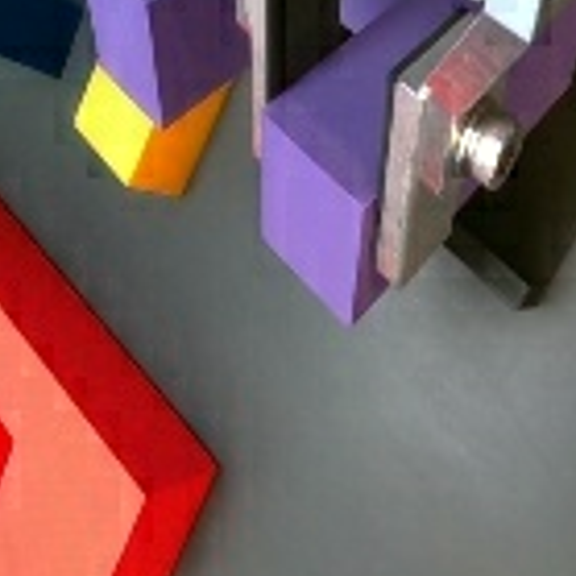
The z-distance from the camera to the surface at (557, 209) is 22.3cm.
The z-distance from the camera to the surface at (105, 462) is 25.1cm.
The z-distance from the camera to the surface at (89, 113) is 27.8cm.
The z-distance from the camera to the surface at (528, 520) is 23.1cm.
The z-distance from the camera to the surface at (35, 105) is 34.5cm.
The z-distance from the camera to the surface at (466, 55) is 11.7cm.
